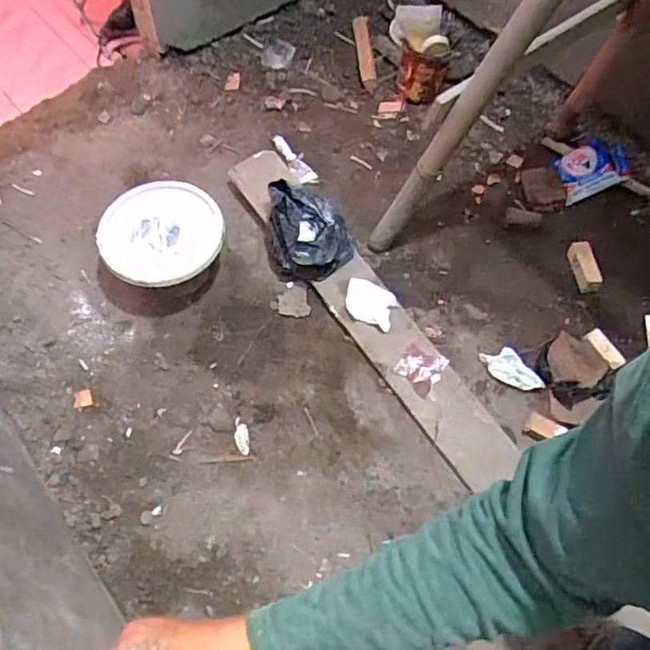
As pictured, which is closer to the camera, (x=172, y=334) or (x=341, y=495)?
(x=341, y=495)

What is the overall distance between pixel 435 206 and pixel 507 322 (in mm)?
404

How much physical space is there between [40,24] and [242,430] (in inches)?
69.62

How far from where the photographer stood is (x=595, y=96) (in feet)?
5.171

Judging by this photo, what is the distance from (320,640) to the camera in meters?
0.422

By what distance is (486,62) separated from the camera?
3.358 ft

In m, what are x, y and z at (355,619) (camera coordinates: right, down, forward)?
(0.022, 0.216, 0.416)

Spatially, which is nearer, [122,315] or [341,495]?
[341,495]

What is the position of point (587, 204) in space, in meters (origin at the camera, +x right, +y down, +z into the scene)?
(0.747, -0.342, 1.617)

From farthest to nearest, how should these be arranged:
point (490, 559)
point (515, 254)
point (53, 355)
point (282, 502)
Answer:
point (515, 254)
point (53, 355)
point (282, 502)
point (490, 559)

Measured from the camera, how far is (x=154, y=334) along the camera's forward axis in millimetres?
1445

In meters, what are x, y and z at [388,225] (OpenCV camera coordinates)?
(0.160, -0.251, 1.434)

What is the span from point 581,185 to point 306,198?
0.796 meters

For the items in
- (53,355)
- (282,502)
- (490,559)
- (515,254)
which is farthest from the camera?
(515,254)

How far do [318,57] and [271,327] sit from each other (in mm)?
990

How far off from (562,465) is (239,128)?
157.9 cm

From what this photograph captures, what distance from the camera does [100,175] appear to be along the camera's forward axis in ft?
5.375

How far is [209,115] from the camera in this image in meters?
1.782

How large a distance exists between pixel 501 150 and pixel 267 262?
79.3 cm

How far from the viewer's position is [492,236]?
1580 mm

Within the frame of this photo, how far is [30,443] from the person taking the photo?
50.32 inches

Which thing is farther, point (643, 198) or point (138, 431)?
point (643, 198)

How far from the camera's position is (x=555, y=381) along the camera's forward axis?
1.353 m
